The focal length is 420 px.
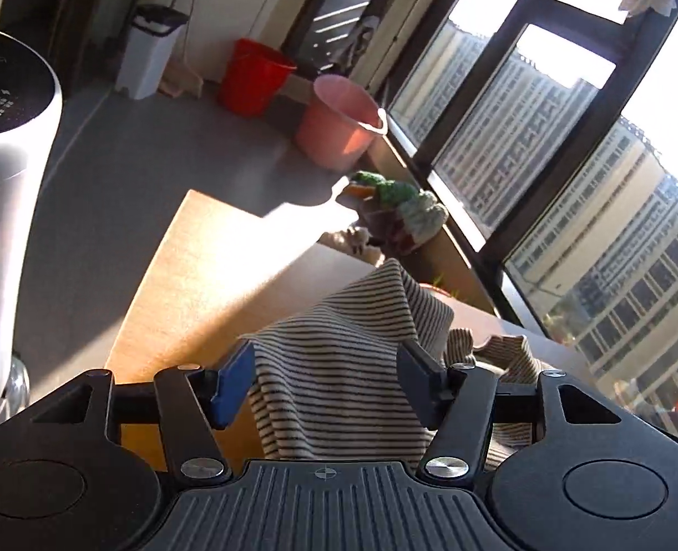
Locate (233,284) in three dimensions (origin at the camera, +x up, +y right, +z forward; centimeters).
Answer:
(-0.8, -8.4, 32.6)

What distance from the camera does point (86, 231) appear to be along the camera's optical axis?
954 millimetres

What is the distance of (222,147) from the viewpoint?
5.322 ft

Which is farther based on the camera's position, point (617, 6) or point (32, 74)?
point (617, 6)

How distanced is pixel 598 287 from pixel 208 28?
2.130 m

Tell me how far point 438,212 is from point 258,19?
1.440 m

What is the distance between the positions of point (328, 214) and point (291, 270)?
1296 millimetres

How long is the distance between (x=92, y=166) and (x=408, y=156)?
146.4cm

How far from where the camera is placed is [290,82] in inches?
88.55

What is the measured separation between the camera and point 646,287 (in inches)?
38.34

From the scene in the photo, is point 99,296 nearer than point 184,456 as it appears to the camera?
No

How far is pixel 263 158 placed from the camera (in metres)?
1.732

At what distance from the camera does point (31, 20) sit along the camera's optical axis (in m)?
1.404

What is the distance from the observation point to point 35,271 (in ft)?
2.583

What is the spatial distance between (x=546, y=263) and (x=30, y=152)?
1453 millimetres

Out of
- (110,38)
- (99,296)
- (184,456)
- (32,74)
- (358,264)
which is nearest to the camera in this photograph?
(184,456)

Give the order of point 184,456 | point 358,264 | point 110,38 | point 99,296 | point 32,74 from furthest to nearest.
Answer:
point 110,38
point 99,296
point 358,264
point 32,74
point 184,456

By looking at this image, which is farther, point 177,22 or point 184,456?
point 177,22

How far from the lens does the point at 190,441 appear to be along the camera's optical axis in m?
0.071

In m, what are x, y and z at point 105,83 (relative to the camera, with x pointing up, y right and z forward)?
(0.820, -1.014, 1.456)

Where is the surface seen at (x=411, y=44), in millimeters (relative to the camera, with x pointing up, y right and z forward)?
(1373, 446, 2188)

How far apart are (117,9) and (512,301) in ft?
7.349

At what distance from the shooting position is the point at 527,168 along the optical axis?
144.0cm
